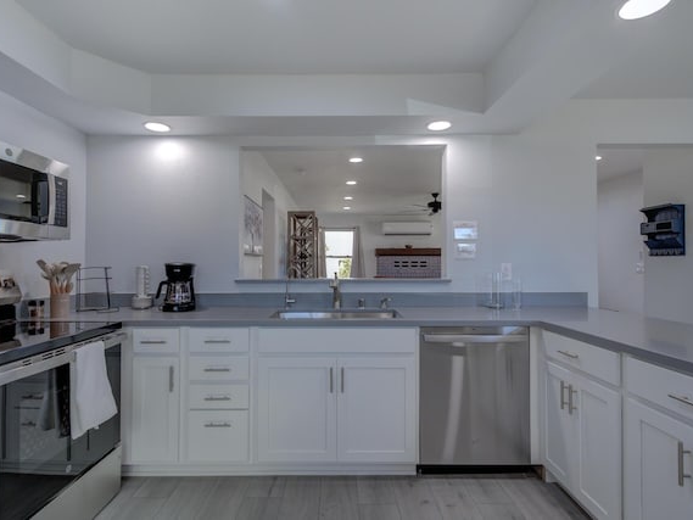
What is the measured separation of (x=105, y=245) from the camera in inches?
103

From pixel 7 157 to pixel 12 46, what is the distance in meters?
0.51

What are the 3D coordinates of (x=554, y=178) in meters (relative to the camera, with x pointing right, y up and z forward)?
(1.46, 0.57, 2.72)

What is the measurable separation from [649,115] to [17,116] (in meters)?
3.95

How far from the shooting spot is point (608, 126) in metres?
2.69

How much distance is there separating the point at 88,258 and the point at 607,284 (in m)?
6.72

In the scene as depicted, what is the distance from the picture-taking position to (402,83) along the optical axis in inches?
90.6

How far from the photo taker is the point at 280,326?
2.06m

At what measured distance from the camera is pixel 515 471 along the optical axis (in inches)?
84.6

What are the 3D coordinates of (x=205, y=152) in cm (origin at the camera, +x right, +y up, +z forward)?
(-99, 75, 265)

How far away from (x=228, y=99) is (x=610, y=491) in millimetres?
2686

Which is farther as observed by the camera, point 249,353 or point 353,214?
point 353,214

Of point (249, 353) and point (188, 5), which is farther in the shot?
point (249, 353)

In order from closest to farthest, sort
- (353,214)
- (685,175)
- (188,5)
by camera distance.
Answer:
(188,5) → (685,175) → (353,214)

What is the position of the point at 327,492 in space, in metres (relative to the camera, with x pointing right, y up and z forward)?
(-0.10, -1.20, 1.96)

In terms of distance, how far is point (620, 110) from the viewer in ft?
8.82

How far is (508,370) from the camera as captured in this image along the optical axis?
210cm

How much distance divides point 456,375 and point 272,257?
329cm

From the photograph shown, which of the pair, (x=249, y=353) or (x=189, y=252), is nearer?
(x=249, y=353)

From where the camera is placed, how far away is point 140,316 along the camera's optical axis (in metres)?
2.17

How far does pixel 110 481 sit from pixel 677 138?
159 inches

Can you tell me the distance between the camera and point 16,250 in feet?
6.68

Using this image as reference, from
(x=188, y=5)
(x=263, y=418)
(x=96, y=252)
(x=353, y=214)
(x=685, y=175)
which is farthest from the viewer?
(x=353, y=214)
